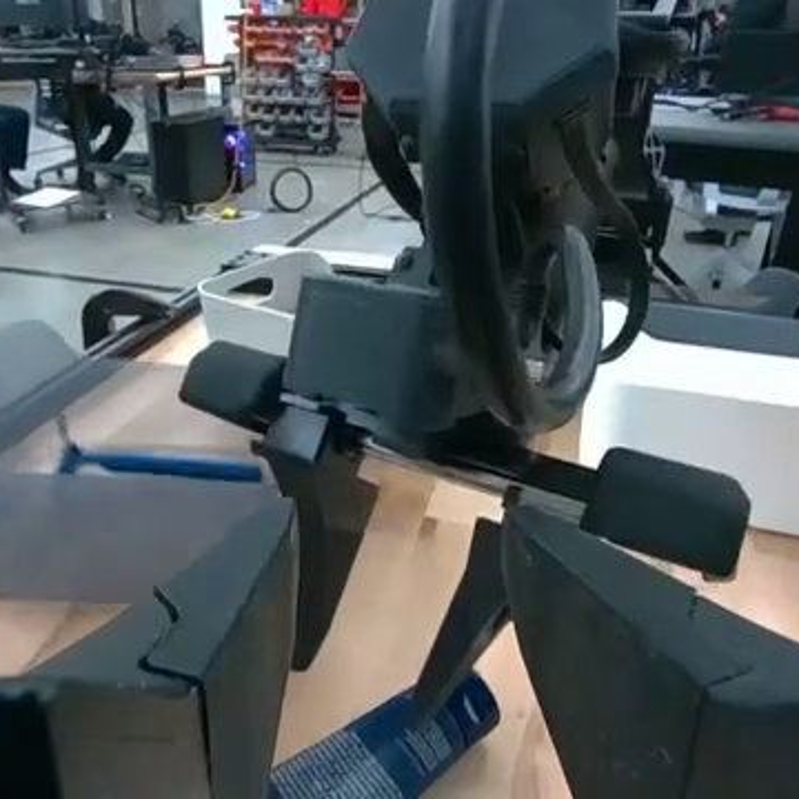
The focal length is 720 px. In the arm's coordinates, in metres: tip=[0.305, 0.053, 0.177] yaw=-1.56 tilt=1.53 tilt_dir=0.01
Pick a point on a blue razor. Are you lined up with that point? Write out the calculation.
Blue razor: at (152, 462)
Spot straight below the gripper: below the image
Offset right in the image: about -0.093 m
Offset up in the image: about 0.209 m
Image right, in the arm's axes = (cos(yaw), sin(yaw)) = (cos(-1.56), sin(-1.56)) = (0.011, -1.000)
Image up, in the arm's axes = (-sin(yaw), cos(yaw)) = (1.000, 0.011)
Move = offset right * image right + offset up * image up = -0.093 * (0.011, -1.000) + 0.209 * (1.000, 0.011) = (0.208, 0.095) m
Target = tip + move = (0.305, 0.053) + (0.208, 0.095) = (0.513, 0.148) m
Distance to move = sqrt(0.208^2 + 0.095^2) = 0.229 m
Lined up (within 0.02 m)? 0.229 >= 0.02, so no
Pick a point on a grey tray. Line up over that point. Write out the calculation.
Grey tray: at (21, 480)
Spot straight below the gripper: below the image
Offset right in the image: about -0.144 m
Offset up in the image: about 0.184 m
Image right, in the arm's axes = (cos(yaw), sin(yaw)) = (cos(-1.56), sin(-1.56)) = (0.011, -1.000)
Image up, in the arm's axes = (-sin(yaw), cos(yaw)) = (1.000, 0.011)
Move = offset right * image right + offset up * image up = -0.144 * (0.011, -1.000) + 0.184 * (1.000, 0.011) = (0.182, 0.146) m
Target = tip + move = (0.305, 0.053) + (0.182, 0.146) = (0.487, 0.199) m
Distance to move = sqrt(0.182^2 + 0.146^2) = 0.233 m
Lined up to begin with (within 0.02 m)? 0.233 >= 0.02, so no
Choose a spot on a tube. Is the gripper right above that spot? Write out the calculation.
Tube: at (387, 744)
Spot straight below the gripper: below the image
Offset right in the image: about 0.015 m
Offset up in the image: about 0.094 m
Image right, in the arm's axes = (cos(yaw), sin(yaw)) = (cos(-1.56), sin(-1.56)) = (0.011, -1.000)
Image up, in the arm's axes = (-sin(yaw), cos(yaw)) = (1.000, 0.011)
Move = offset right * image right + offset up * image up = 0.015 * (0.011, -1.000) + 0.094 * (1.000, 0.011) = (0.094, -0.014) m
Target = tip + move = (0.305, 0.053) + (0.094, -0.014) = (0.399, 0.039) m
Distance to move = sqrt(0.094^2 + (-0.014)^2) = 0.095 m
Lined up (within 0.02 m)? 0.095 >= 0.02, so no
